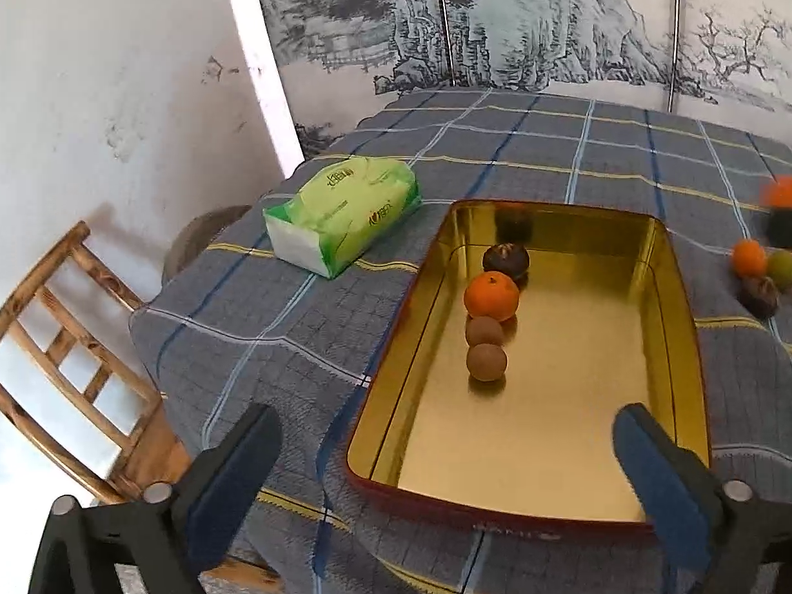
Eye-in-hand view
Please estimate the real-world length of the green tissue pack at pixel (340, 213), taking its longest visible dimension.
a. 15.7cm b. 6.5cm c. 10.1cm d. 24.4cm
a
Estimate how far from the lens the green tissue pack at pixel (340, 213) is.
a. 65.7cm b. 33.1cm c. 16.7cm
b
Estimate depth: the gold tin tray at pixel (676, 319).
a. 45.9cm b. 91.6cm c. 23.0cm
c
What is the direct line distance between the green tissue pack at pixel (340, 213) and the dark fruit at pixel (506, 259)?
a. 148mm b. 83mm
a
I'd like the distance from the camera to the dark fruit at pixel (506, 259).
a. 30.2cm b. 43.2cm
a
